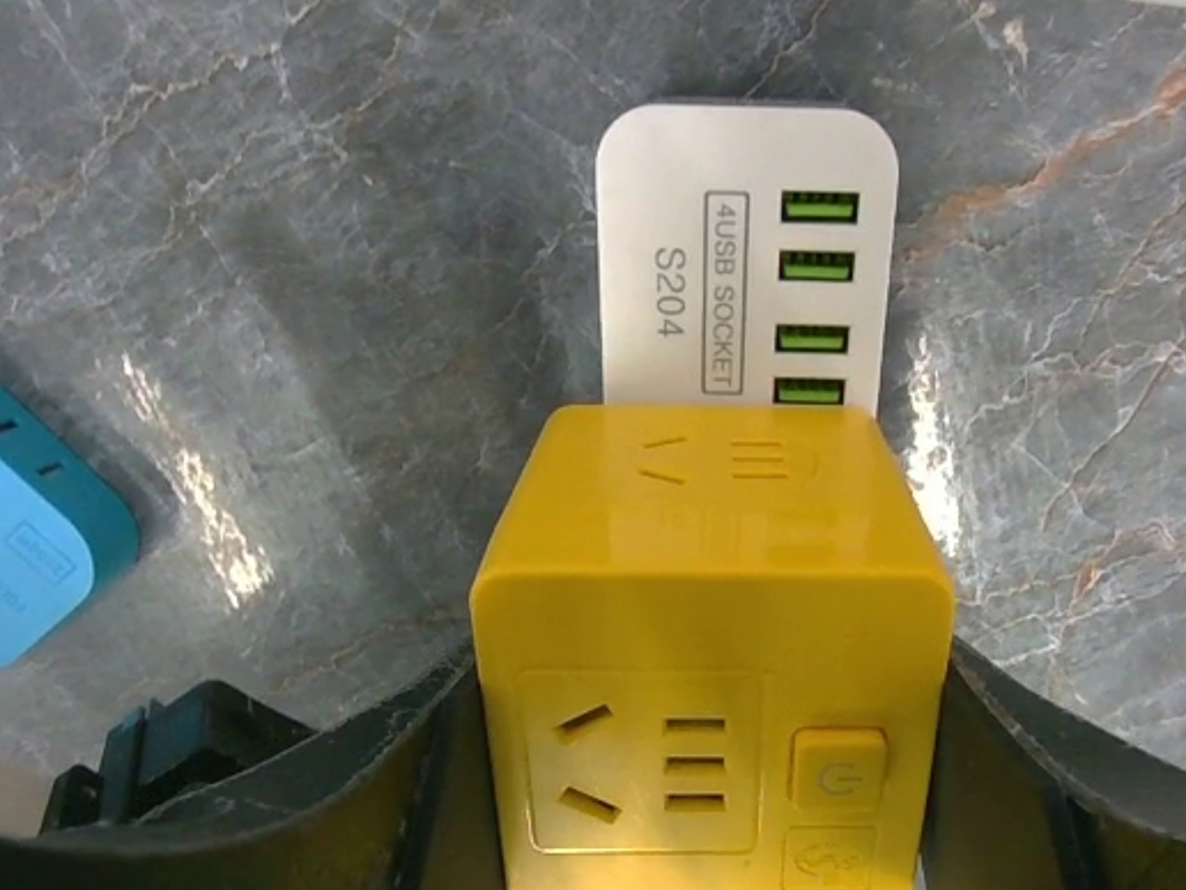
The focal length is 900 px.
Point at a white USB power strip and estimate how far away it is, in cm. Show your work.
Pixel: (745, 217)
Endpoints: (740, 403), (749, 107)
Apparent size = sqrt((749 - 740)^2 + (403 - 107)^2) = 296 px
Physical size ≈ 4.9 cm
Distance = focal length * physical size / apparent size = 900 * 4.9 / 296 = 14.9 cm
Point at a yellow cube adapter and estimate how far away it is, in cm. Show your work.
Pixel: (715, 592)
Endpoints: (479, 662), (945, 662)
Apparent size = 945 - 479 = 466 px
Physical size ≈ 5.8 cm
Distance = focal length * physical size / apparent size = 900 * 5.8 / 466 = 11.2 cm
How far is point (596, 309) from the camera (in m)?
0.188
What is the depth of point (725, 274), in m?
0.151
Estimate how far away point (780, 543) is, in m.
0.113
